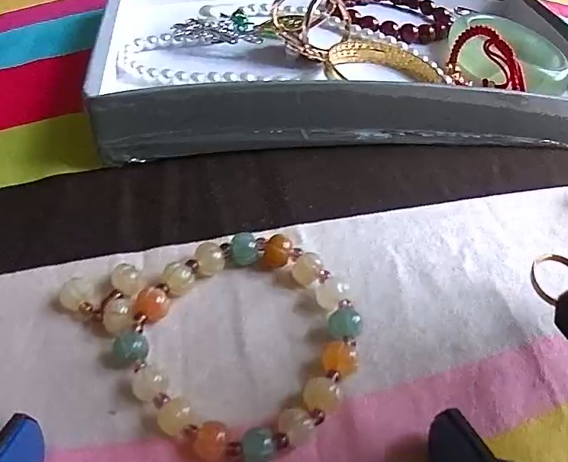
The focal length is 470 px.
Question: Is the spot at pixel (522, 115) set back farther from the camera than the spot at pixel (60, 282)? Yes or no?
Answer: Yes

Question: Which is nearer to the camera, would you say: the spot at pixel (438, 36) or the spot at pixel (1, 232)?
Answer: spot at pixel (1, 232)

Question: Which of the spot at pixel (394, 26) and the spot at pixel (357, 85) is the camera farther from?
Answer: spot at pixel (394, 26)

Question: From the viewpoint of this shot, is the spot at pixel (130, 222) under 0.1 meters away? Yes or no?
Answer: No

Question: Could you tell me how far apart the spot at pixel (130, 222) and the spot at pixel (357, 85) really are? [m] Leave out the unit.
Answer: 0.093

